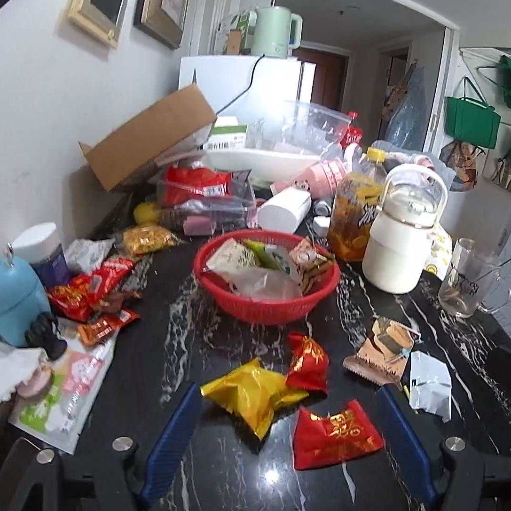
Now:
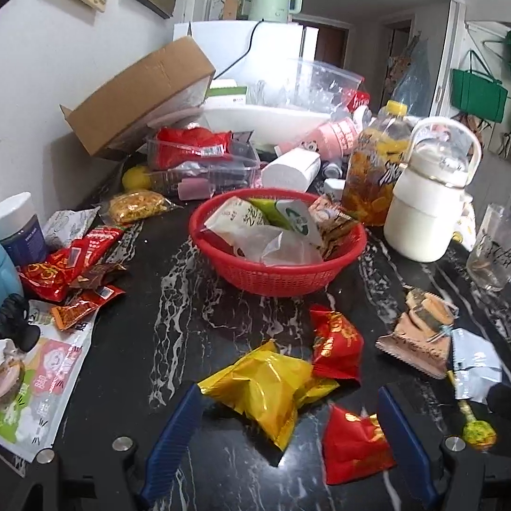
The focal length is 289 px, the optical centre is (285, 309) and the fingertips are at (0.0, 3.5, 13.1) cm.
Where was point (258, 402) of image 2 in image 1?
[243, 402]
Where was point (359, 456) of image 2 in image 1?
[320, 447]
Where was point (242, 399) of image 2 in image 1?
[232, 401]
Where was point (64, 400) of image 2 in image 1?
[90, 400]
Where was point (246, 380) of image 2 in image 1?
[234, 386]
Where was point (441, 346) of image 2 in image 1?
[398, 366]
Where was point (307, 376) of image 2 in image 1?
[282, 386]
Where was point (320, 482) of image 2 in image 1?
[290, 466]
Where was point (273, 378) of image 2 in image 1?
[255, 385]
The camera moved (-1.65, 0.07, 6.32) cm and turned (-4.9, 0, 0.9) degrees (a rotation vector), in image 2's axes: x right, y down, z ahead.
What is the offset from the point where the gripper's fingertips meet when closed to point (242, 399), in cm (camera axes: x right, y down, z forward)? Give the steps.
Same point in image 1: (232, 401)
Lens distortion: small
Corrected for the turn = (232, 401) rotated by (4.9, 0, -0.9) degrees = (234, 375)
Disparity in y = 375 - 399 = -24 px
Pixels from centre = 375 - 309 = 66 px
Depth = (focal length * move down - pixels from centre * move ahead) / disparity = (289 * 0.07 - 66 * 6.32) / (-24) = (20.23 - 417.12) / (-24) = -396.89 / (-24) = 16.5 cm
Right of the camera: about -2.5 cm
Down from the camera: about 5.4 cm
Offset = (right, down, depth) - fingertips = (-2.5, 5.4, 16.5) - (0.0, 3.5, 13.1) = (-2.5, 1.9, 3.4) cm
Would the fingertips close on that exact spot? no
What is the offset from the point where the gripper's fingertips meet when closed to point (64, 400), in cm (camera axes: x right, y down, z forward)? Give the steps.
Same point in image 1: (90, 400)
Lens distortion: too large to triangulate
Depth: about 16.8 cm
Right of the camera: about -17.3 cm
Down from the camera: about 7.1 cm
Offset = (right, down, depth) - fingertips = (-17.3, 7.1, 16.8) - (0.0, 3.5, 13.1) = (-17.3, 3.6, 3.7) cm
Would the fingertips close on that exact spot? no
